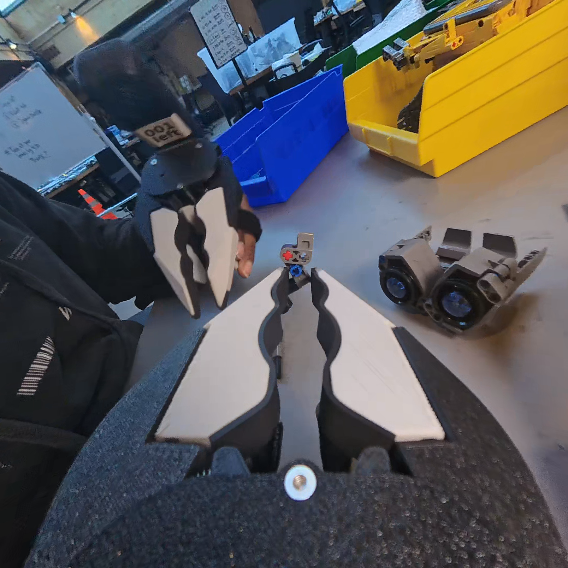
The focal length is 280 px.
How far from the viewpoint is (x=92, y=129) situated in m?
2.539

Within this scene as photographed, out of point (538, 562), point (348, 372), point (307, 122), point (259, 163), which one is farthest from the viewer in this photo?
point (259, 163)

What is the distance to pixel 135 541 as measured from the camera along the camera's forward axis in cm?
4.4

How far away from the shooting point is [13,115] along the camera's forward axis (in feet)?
7.943

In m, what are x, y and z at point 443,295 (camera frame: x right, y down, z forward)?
(0.098, 0.007, 0.167)

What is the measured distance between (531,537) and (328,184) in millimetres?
450

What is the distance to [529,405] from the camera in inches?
5.23

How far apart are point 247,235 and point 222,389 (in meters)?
0.225

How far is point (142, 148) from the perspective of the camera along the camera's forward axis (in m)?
3.861

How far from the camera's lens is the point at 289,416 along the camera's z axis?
0.195 metres

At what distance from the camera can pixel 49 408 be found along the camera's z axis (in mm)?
239

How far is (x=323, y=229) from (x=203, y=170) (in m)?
0.160

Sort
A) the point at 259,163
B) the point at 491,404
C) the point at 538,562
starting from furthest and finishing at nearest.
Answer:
the point at 259,163 → the point at 491,404 → the point at 538,562

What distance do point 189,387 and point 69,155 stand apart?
328.1cm

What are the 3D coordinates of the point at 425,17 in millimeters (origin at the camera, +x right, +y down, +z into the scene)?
(244, -454, 494)

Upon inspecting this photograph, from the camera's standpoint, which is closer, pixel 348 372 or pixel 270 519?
pixel 270 519

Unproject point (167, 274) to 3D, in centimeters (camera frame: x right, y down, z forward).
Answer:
(-9.1, -0.7, 23.4)

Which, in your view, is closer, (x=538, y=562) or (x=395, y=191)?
(x=538, y=562)

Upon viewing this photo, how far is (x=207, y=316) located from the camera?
1.118 feet

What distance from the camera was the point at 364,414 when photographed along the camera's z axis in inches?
2.56

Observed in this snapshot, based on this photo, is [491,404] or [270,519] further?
[491,404]

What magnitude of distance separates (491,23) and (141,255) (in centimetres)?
46.0

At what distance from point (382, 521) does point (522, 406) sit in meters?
0.141
